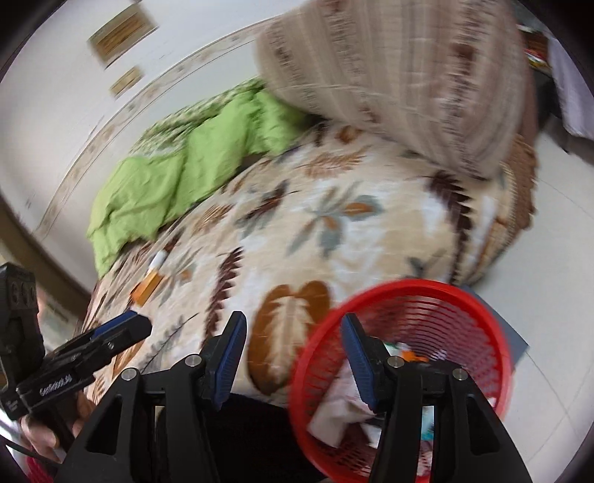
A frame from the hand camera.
Let me know the depth of pixel (288,191).

47.8cm

Looking at this photo, what's the depth of pixel (379,312)?

23.8cm

Which sits in front relative to the camera, pixel (357,399) or pixel (462,283)?

pixel (357,399)

How far into the scene is pixel (166,180), counting from the camera?

69.8cm

Now determine: pixel (326,139) or pixel (345,94), which is farther from the camera?

pixel (326,139)

